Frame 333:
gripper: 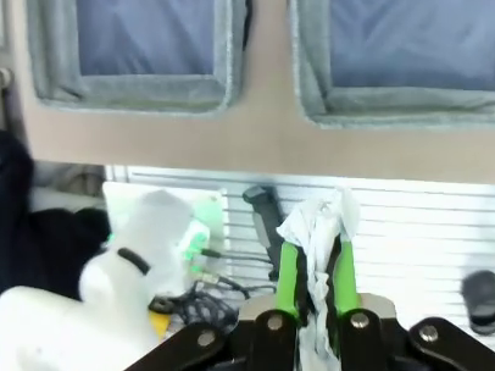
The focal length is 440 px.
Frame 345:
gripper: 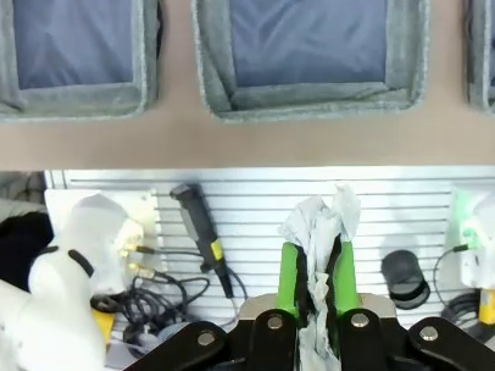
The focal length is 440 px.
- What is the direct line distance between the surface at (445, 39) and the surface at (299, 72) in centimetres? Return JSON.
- {"result_cm": 21.6}
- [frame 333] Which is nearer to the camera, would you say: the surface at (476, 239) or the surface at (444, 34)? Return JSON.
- {"result": "surface at (444, 34)"}
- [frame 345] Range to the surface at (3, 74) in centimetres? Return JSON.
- {"result_cm": 62.6}
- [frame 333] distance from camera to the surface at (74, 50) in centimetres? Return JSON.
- {"result_cm": 58.7}
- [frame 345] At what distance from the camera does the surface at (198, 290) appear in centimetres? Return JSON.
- {"result_cm": 93.3}
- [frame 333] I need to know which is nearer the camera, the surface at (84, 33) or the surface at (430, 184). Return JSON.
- {"result": "surface at (84, 33)"}
